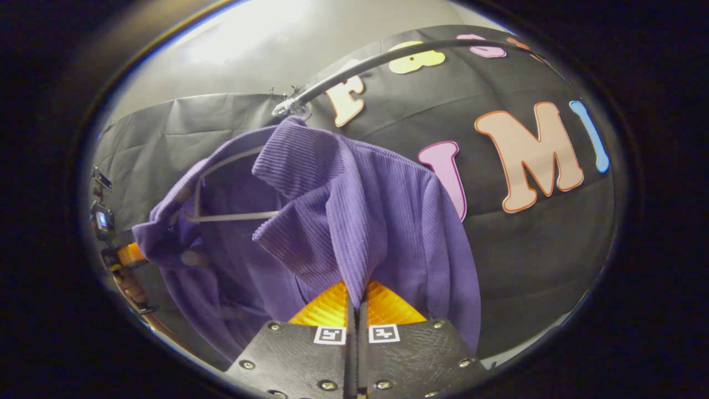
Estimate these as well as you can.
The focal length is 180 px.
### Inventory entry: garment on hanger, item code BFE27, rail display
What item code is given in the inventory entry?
BFE27

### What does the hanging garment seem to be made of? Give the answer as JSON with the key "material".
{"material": "corduroy fabric"}

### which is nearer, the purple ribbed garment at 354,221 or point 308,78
The purple ribbed garment at 354,221.

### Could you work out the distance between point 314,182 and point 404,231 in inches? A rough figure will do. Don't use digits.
Four inches.

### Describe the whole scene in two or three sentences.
A purple ribbed garment hangs on a light-coloured hanger from a metal rail, with a gripper reaching up to it from below. Behind it is a creased black cloth backdrop decorated with large colourful letters. The view is round and bordered in black, as if seen through a fisheye lens.

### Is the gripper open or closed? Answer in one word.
Closed

